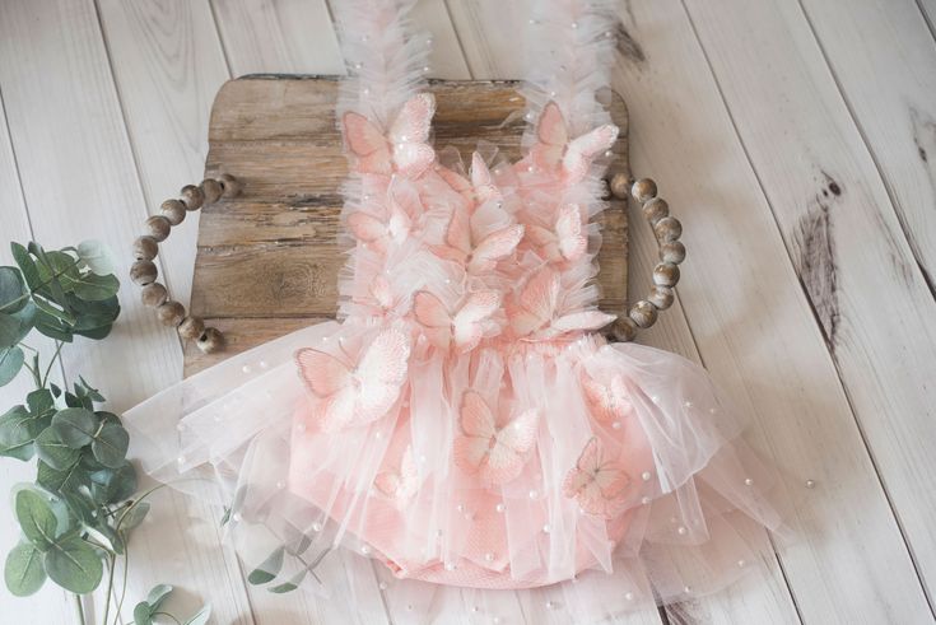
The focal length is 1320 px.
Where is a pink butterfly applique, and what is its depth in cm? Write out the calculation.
Pixel: (357, 379)
Edge pixels: (317, 397), (409, 354)
Span in pixels = √((409 - 317)² + (397 - 354)²) = 102 px
Physical span ≈ 7.2 cm
Depth = focal length · physical span / span in pixels = 1320 · 7.2 / 102 = 93.2 cm
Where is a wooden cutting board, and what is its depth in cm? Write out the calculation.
Pixel: (303, 201)
Edge pixels: (200, 236), (624, 121)
Span in pixels = √((624 - 200)² + (236 - 121)²) = 439 px
Physical span ≈ 34.6 cm
Depth = focal length · physical span / span in pixels = 1320 · 34.6 / 439 = 104.0 cm
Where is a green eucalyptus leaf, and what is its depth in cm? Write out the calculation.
Pixel: (74, 565)
Edge pixels: (51, 546), (97, 584)
Span in pixels = √((97 - 51)² + (584 - 546)²) = 60 px
Physical span ≈ 4.2 cm
Depth = focal length · physical span / span in pixels = 1320 · 4.2 / 60 = 92.4 cm
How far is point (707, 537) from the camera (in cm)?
96.5
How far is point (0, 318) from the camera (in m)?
0.950
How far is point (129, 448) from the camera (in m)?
0.985
